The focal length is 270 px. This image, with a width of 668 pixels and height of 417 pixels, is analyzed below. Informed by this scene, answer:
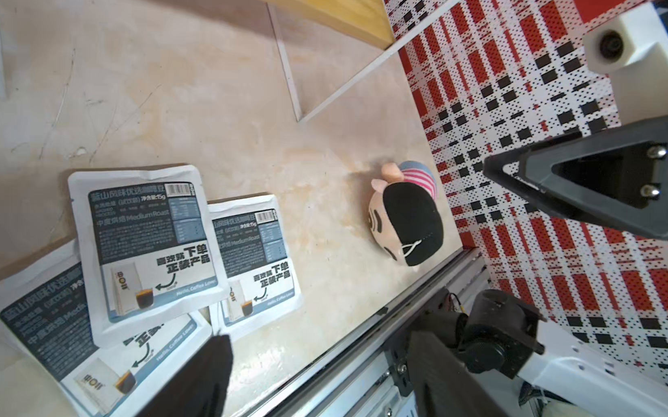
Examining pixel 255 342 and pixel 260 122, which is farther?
pixel 260 122

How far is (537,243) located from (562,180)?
504mm

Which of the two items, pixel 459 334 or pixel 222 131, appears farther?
pixel 459 334

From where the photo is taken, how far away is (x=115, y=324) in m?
0.19

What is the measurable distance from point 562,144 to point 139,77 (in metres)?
0.36

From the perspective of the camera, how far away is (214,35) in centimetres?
32.0

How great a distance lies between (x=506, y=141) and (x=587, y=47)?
1.370 feet

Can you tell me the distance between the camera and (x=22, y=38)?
0.654 ft

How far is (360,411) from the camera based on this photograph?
34.0 cm

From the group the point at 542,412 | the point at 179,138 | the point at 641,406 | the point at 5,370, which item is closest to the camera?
the point at 5,370

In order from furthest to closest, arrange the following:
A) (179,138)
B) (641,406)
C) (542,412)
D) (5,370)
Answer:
(542,412) > (641,406) > (179,138) > (5,370)

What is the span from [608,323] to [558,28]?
52.1cm

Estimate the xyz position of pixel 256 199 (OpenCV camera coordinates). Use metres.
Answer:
(-0.087, -0.011, 0.304)

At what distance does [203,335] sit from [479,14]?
2.437ft

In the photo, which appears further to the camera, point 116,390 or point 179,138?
point 179,138

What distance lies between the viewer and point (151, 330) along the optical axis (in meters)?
0.21

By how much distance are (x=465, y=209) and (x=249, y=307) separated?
58.2 centimetres

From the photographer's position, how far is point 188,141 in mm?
273

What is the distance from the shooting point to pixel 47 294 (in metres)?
0.18

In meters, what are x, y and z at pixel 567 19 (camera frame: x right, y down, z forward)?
(0.418, -0.321, 0.499)

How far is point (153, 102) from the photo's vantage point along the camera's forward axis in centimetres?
25.8

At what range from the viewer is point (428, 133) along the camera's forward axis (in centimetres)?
70.8

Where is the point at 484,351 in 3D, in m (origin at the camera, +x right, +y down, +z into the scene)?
(0.181, 0.161, 0.351)
